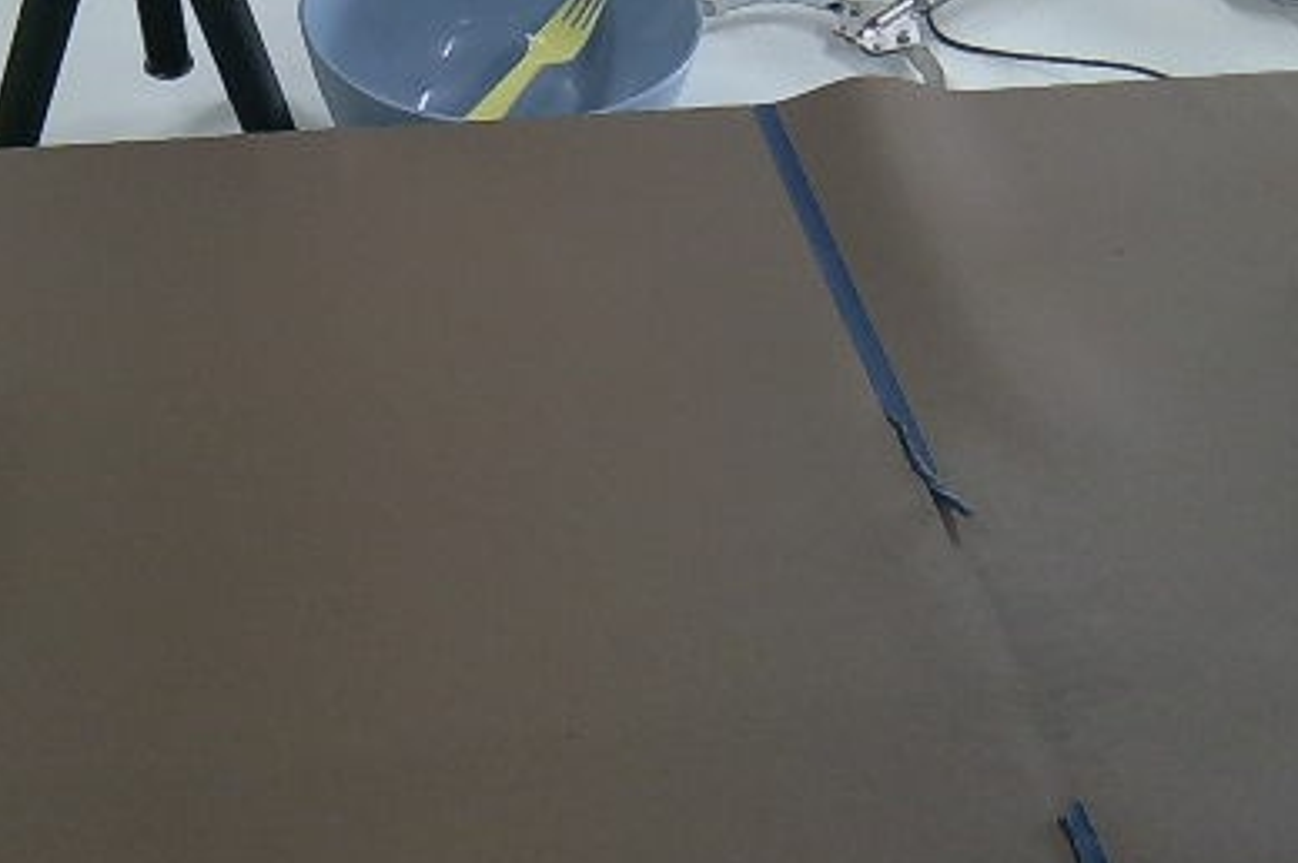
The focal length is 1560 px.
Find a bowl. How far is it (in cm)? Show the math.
Pixel: (423, 8)
Endpoints: (303, 22), (697, 2)
Apparent size = sqrt((697 - 303)^2 + (22 - 2)^2) = 395 px
Actual size: about 19.3 cm
Depth = focal length * actual size / apparent size = 1560 * 19.3 / 395 = 76.2 cm
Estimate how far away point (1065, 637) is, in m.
0.504
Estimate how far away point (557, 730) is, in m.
0.476
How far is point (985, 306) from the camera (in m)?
0.608
